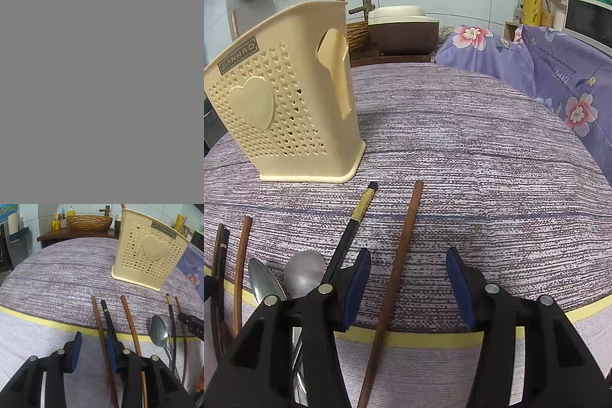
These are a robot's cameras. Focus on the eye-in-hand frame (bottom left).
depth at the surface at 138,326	147 millimetres
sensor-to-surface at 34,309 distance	136 millimetres
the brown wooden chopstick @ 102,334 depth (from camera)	129 millimetres
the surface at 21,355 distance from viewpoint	88 millimetres
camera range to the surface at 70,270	208 millimetres
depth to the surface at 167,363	113 millimetres
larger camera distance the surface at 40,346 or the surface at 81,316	the surface at 81,316
